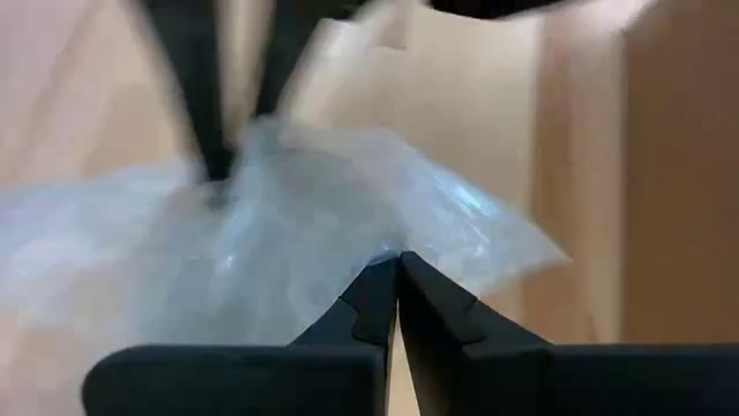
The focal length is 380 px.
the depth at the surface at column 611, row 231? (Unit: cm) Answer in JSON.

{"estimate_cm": 22.2}

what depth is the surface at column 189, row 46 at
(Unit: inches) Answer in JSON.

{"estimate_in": 3.8}

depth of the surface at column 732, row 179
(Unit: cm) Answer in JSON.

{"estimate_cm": 19.1}

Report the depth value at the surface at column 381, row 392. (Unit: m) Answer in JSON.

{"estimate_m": 0.039}

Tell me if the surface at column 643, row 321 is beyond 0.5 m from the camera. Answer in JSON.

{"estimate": false}

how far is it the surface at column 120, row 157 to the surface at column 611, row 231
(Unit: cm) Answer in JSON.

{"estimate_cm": 30.5}

